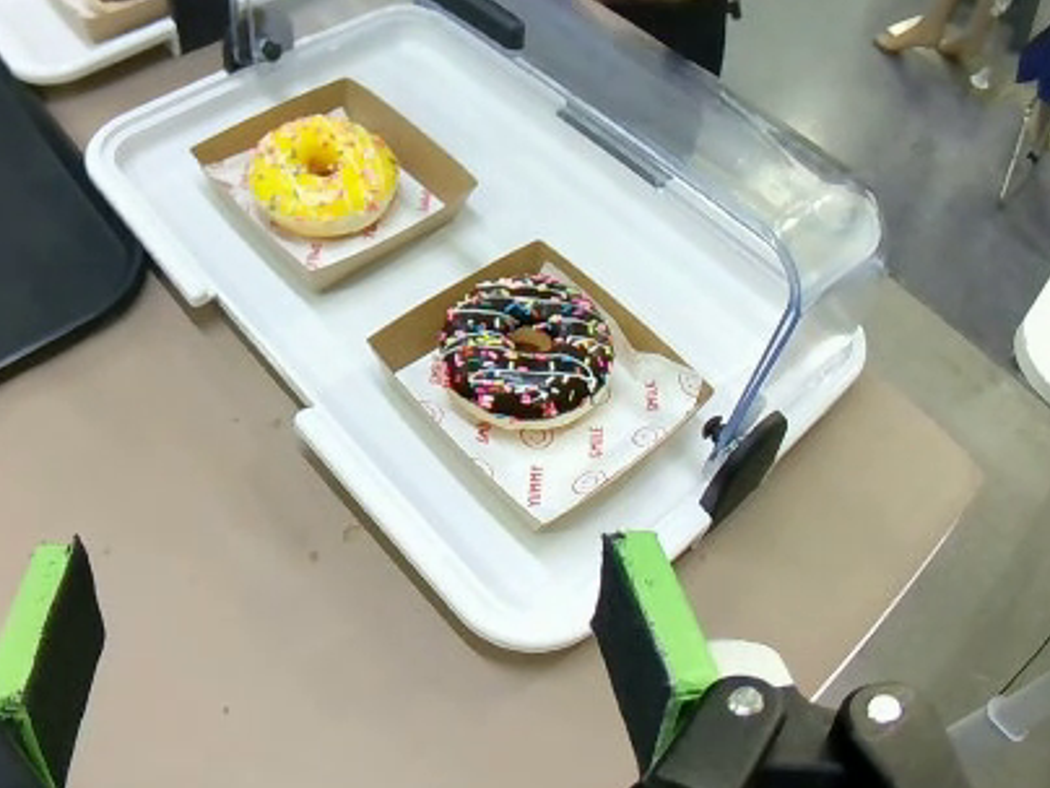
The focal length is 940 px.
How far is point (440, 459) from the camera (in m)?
0.480
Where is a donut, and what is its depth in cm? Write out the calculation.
Location: (320, 175)
Endpoints: (248, 176), (396, 176)
Span in the image = 396 - 248 = 148 px
Actual span ≈ 9.2 cm
Distance = focal length · actual span / span in the image = 940 · 9.2 / 148 = 58.4 cm
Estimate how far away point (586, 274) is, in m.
0.527
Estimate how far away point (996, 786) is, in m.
1.017
